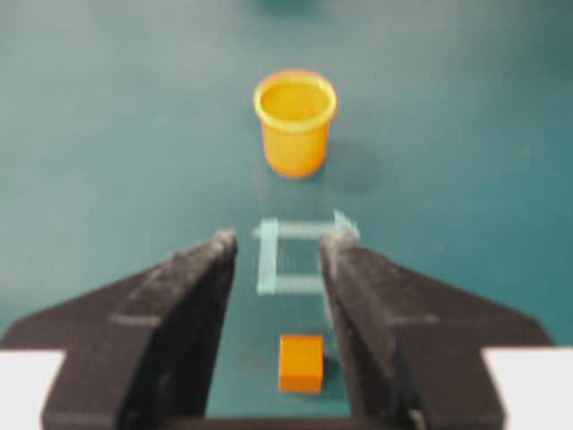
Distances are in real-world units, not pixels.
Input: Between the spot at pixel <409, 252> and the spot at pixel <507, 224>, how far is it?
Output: Estimated: 77 millimeters.
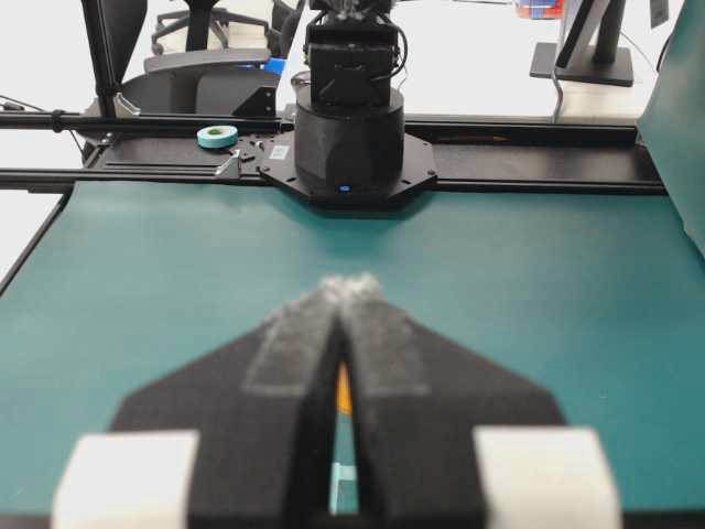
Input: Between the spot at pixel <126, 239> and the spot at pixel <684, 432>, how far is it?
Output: Estimated: 525 millimeters.
